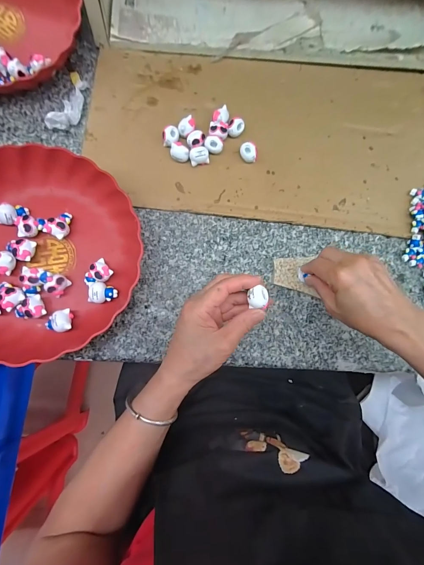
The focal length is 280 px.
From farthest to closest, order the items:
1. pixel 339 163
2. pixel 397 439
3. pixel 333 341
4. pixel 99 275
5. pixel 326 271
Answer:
pixel 397 439, pixel 339 163, pixel 333 341, pixel 99 275, pixel 326 271

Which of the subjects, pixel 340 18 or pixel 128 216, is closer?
pixel 128 216

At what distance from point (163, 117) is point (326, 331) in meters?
0.378

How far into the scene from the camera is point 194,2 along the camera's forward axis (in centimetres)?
41.8

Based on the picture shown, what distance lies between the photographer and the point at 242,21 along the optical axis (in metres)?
0.420

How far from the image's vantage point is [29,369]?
1.777 feet

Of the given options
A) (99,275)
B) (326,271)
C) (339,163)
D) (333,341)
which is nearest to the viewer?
(326,271)

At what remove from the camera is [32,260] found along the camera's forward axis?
346 millimetres

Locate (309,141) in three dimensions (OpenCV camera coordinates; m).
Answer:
(0.147, -0.213, 0.414)

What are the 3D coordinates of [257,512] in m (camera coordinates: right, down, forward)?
(0.036, 0.181, 0.218)

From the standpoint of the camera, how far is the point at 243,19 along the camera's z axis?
421 mm

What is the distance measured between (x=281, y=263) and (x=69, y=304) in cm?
27.9

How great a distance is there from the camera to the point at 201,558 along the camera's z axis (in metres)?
0.181

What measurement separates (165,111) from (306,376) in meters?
0.470

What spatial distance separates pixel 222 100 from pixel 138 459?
1.558ft

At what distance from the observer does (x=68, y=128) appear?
0.378 m

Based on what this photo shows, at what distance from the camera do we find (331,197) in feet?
1.318

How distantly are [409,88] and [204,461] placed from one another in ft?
2.033

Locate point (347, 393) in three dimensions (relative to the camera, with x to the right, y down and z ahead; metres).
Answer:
(0.231, 0.189, 0.473)

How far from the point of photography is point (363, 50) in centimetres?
42.4

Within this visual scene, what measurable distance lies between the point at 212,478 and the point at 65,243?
31.2cm

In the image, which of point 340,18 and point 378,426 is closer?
point 340,18

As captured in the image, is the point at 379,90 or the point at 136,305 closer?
the point at 136,305
